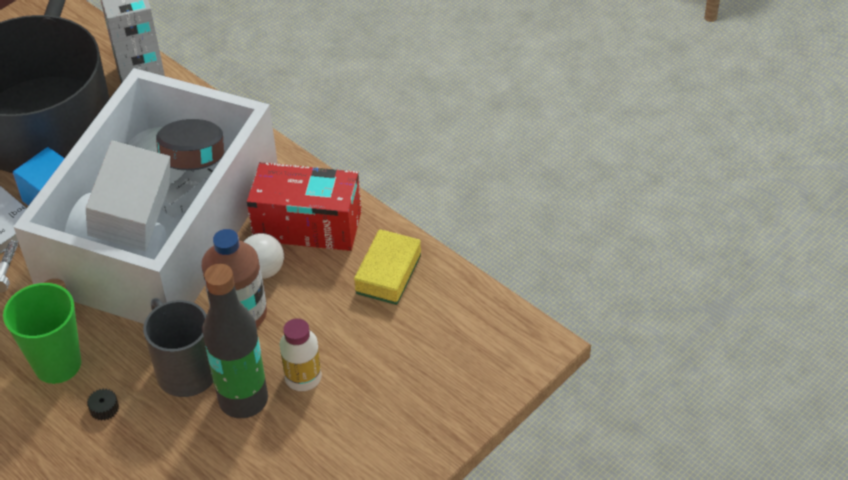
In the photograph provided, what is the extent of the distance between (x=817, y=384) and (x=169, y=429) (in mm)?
1318

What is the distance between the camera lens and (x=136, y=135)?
198.6cm

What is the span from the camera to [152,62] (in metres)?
2.063

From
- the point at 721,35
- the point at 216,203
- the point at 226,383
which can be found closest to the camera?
the point at 226,383

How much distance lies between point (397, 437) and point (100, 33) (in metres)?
0.847

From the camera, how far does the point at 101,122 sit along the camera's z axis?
6.332ft

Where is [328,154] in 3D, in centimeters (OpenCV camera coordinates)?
(-19.3, -17.3, 302.9)

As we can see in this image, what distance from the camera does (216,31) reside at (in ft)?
10.768

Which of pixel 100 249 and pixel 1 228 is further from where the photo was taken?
pixel 1 228

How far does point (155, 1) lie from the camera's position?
132.02 inches

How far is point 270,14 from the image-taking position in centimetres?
331.5

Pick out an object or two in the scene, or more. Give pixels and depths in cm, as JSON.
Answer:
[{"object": "box", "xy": [132, 36], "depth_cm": 201.9}, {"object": "gear", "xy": [103, 404], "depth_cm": 176.6}]

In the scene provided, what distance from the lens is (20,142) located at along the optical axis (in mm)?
1988

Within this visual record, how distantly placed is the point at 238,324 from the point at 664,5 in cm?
190.3

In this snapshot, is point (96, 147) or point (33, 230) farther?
point (96, 147)

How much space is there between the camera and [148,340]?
1.733 meters

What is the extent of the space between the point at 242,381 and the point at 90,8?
80.5cm

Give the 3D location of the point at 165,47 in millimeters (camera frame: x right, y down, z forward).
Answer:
(-560, -417, 3252)
